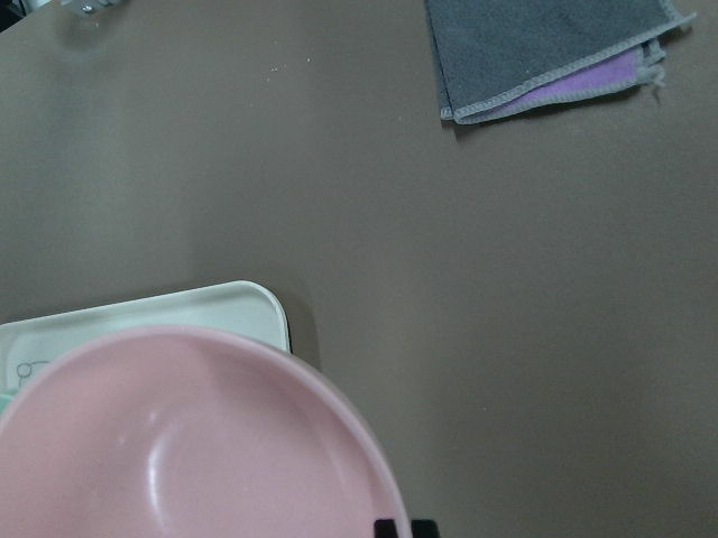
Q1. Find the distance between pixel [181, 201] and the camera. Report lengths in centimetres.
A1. In camera coordinates, pixel [181, 201] has a depth of 40 centimetres.

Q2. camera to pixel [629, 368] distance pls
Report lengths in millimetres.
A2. From the viewpoint of this photo, pixel [629, 368] is 279 millimetres away.

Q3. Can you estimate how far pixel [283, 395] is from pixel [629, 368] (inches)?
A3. The vector from pixel [629, 368] to pixel [283, 395] has a length of 8 inches.

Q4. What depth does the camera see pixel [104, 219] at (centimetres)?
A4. The distance between the lens and pixel [104, 219] is 43 centimetres.

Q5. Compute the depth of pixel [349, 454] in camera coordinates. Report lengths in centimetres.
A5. From the lens, pixel [349, 454] is about 19 centimetres away.

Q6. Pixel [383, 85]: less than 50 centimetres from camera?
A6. Yes

